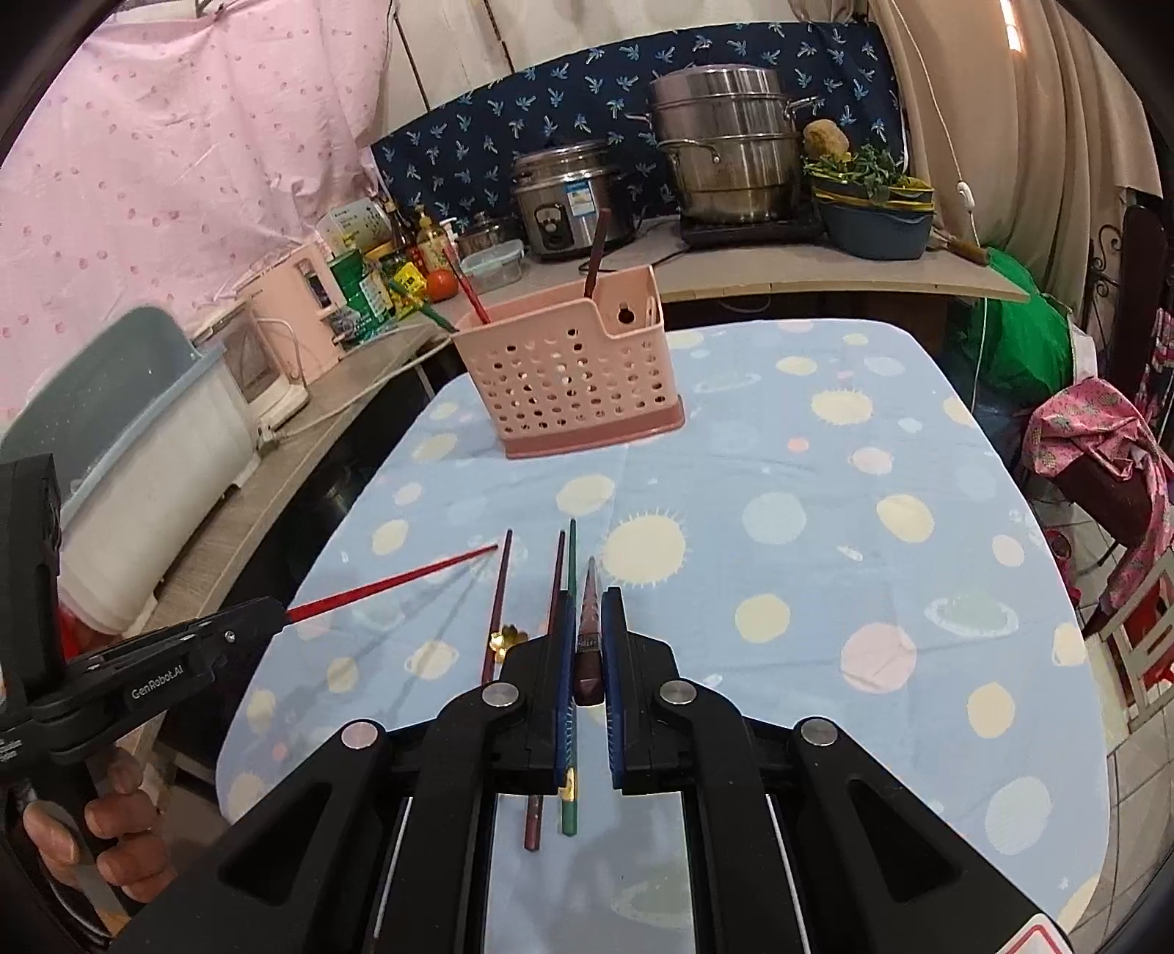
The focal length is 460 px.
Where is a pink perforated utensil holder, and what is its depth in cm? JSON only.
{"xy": [569, 372], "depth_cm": 38.9}
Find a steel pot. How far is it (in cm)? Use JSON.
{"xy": [564, 187], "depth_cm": 77.2}
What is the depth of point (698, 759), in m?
0.061
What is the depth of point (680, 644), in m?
0.265
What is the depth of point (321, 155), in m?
0.775
